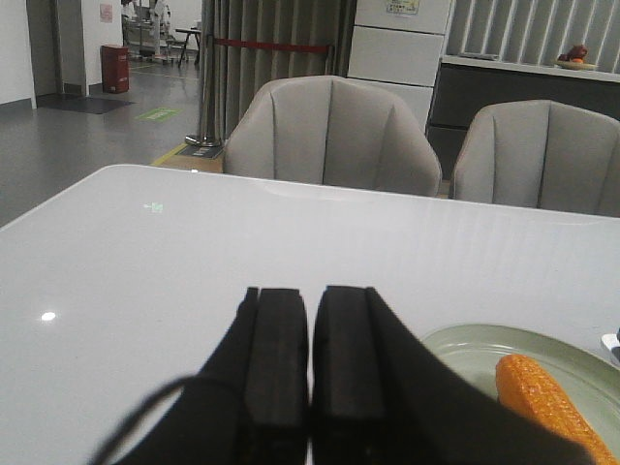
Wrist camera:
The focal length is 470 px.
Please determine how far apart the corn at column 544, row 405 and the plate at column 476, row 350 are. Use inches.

Looks like 3.9 inches.

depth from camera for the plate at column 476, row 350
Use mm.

426 millimeters, roughly.

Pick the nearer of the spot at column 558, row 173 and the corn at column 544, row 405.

the corn at column 544, row 405

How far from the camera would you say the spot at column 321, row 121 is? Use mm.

Depth: 1138 millimeters.

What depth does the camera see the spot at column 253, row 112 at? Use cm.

Roughly 106.3 centimeters from the viewpoint.

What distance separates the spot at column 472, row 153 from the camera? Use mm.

Close to 1086 millimeters.

